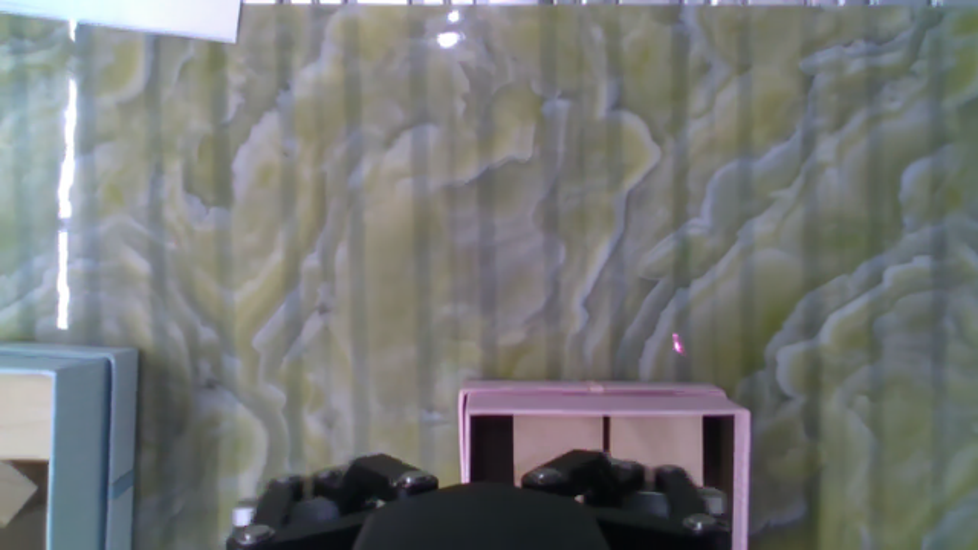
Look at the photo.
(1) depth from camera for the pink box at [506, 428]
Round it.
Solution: 37 centimeters
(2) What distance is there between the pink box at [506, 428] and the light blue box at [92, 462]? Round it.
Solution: 23 centimeters
